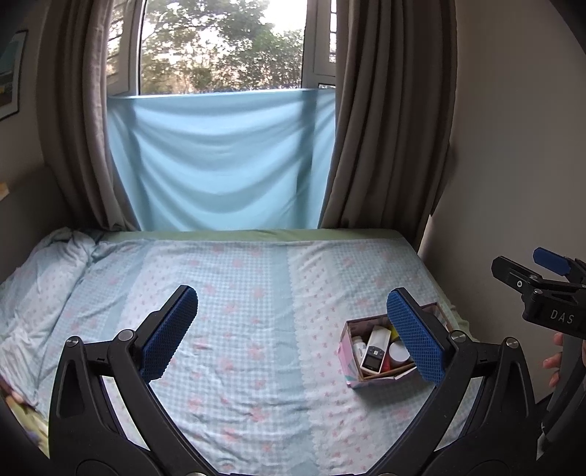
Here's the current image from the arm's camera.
Q1. ok so the spot at (162, 338) and the spot at (275, 314), which one is further away from the camera in this shot
A1. spot at (275, 314)

Q2. Using depth, how far is the spot at (282, 75) from the spot at (275, 314), in m? Round it. Leave out the unit.
A2. 1.01

Q3. Along the viewing direction, how far away is the spot at (322, 83), in m? Round it. Leave out the unit.
A3. 0.91

